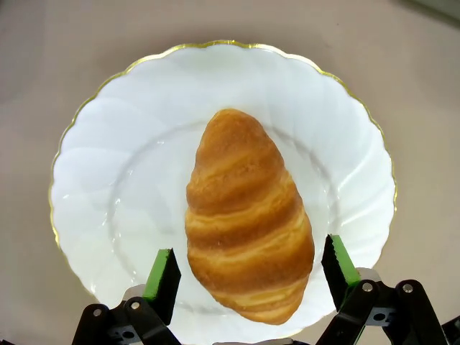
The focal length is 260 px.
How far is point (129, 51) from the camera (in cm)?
11.8
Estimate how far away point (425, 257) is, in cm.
19.0
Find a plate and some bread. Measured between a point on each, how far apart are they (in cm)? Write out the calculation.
Plate: at (123, 163), depth ≈ 13.2 cm
Bread: at (248, 228), depth ≈ 11.4 cm
Offset in the image plane ≈ 7.1 cm
Depth offset = 13.2 − 11.4 = 1.8 cm
Total distance = √(offset in the image plane² + depth offset²) = √(7.1² + 1.8²) = 7.3 cm
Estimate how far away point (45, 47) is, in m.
0.111
